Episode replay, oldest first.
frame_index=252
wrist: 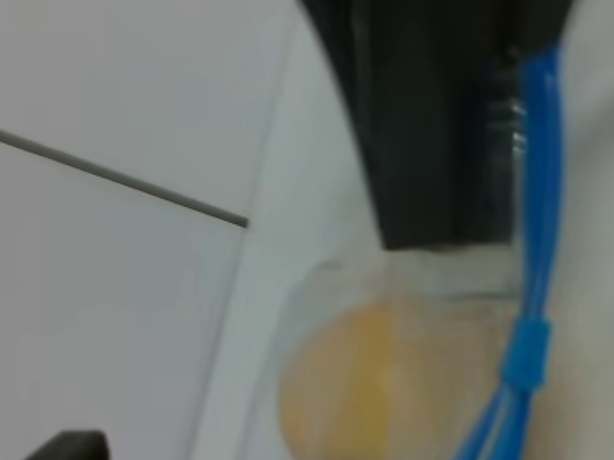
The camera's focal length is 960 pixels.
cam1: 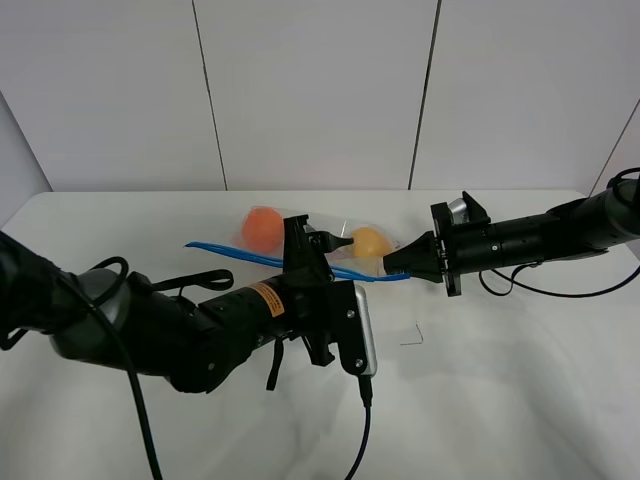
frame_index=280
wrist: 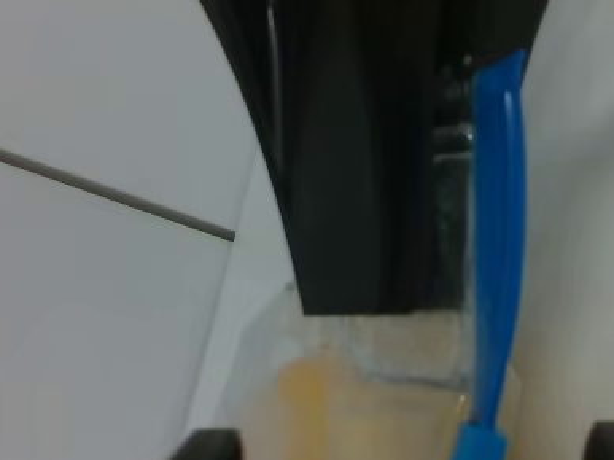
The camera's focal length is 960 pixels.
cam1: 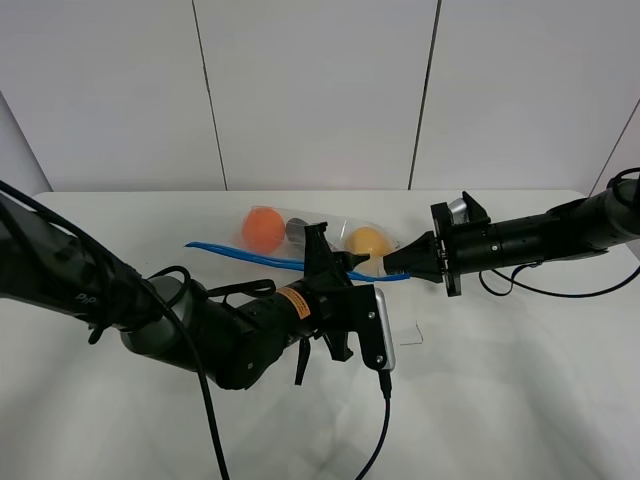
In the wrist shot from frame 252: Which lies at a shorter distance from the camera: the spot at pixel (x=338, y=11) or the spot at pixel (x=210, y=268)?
spot at pixel (x=338, y=11)
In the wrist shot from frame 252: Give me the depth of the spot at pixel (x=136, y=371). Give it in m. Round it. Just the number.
0.53
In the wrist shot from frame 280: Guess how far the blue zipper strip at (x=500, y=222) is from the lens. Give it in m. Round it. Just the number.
0.12
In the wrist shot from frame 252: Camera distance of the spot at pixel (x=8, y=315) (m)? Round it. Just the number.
0.51
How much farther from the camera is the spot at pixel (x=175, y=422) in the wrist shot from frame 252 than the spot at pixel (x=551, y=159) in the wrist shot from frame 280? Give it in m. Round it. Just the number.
0.23
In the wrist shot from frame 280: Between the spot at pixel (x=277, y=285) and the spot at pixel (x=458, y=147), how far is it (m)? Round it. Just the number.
0.35
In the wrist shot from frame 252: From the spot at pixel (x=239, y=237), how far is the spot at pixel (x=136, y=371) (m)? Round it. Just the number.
0.10
